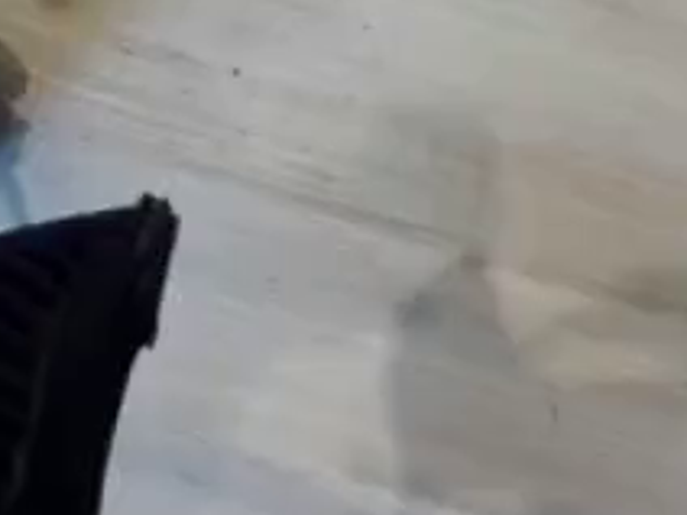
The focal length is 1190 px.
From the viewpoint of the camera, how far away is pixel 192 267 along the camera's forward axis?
0.460 metres

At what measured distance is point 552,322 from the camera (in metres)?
0.435

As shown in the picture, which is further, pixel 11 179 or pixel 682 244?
pixel 11 179

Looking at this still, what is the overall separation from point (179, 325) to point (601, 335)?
158 millimetres

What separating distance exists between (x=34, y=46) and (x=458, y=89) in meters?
0.170

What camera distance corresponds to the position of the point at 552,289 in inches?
17.17

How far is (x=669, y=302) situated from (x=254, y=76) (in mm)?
179

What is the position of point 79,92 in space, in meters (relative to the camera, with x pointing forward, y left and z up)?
(0.471, 0.103, 0.066)

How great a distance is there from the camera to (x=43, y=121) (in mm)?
473

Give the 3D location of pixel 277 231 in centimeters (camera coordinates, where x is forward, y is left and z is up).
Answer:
(45.5, 2.5, 1.0)

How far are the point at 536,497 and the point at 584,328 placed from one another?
6.3cm

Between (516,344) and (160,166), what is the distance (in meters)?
0.153

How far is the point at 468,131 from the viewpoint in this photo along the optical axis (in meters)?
0.444

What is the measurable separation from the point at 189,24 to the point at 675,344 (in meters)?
0.222

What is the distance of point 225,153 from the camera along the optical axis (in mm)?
460

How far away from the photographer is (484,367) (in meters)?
0.439

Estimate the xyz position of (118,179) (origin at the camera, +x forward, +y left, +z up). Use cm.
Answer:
(46.6, 8.7, 3.1)

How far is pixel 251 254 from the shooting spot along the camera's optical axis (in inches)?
17.96

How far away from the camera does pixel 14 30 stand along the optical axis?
47.6 centimetres
